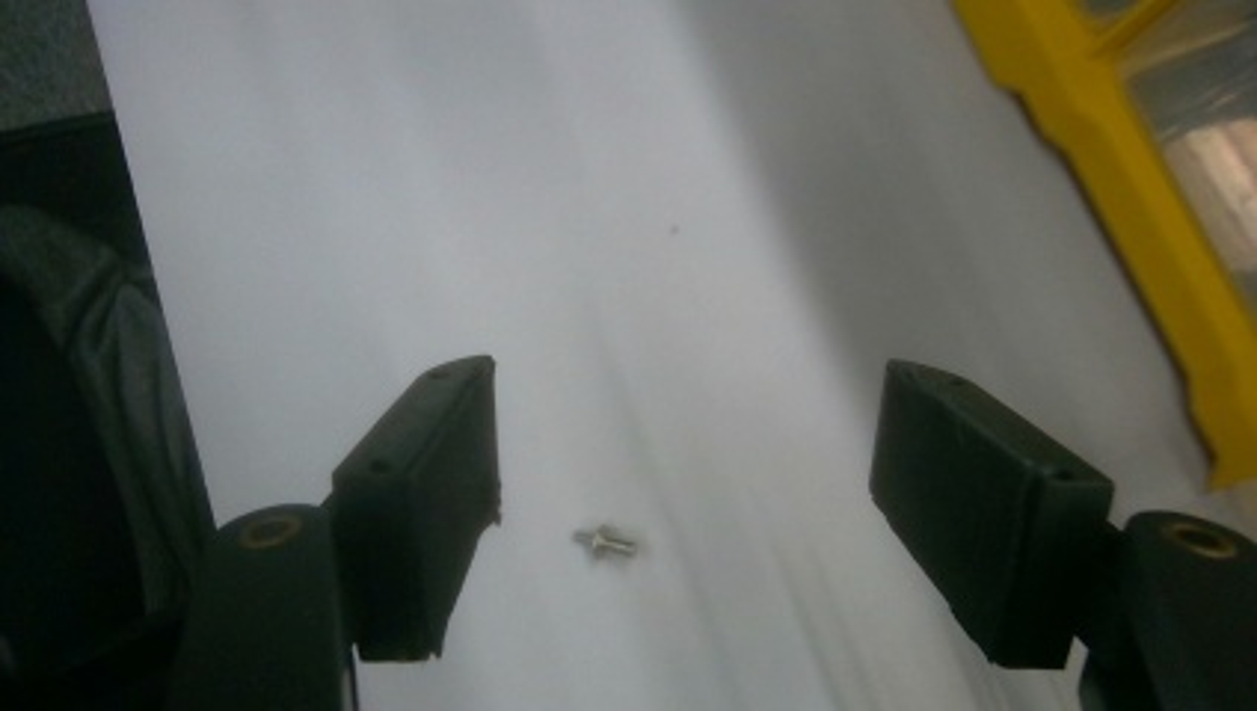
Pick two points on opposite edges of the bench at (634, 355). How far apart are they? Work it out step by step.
True size ~ 28.9 cm
Edges: (179, 355), (1163, 355)
Size in pixels = 1163 - 179 = 984 px
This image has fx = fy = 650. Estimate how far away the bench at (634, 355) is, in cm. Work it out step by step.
Depth = focal length * true size / size in pixels = 650 * 28.9 / 984 = 19.1 cm
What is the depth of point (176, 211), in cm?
18.1
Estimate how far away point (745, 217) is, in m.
0.196
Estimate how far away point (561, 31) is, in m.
0.203
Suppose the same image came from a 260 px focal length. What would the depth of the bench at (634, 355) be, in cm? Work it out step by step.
Depth = focal length * true size / size in pixels = 260 * 28.9 / 984 = 7.6 cm
